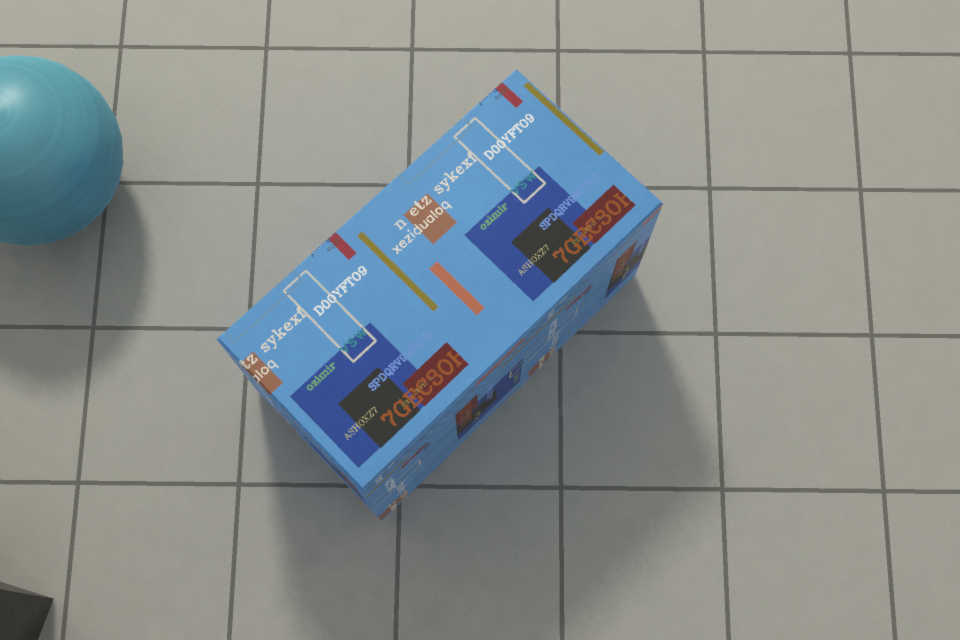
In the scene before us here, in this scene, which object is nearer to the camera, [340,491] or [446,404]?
[446,404]

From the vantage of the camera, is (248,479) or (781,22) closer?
(248,479)

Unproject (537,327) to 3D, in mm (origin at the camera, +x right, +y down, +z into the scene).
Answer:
(18, 2, 388)

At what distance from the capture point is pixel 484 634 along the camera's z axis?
1.412 feet

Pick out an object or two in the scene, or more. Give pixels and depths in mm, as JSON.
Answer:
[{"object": "box", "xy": [446, 292], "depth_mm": 385}]

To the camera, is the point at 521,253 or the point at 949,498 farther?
the point at 949,498

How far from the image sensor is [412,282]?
38.6cm

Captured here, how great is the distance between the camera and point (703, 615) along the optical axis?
17.01 inches

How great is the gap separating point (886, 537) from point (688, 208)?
0.14 metres

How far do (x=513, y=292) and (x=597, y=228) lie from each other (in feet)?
0.11

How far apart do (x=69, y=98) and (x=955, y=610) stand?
35.1cm

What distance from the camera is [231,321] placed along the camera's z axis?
46.1 cm

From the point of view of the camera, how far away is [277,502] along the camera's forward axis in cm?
44.3

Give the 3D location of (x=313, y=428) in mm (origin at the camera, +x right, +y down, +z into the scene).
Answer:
(-50, 32, 374)

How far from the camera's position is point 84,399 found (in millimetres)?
453

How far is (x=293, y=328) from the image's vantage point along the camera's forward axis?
1.253 feet

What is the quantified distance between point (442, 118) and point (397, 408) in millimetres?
150

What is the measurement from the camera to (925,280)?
0.47 m
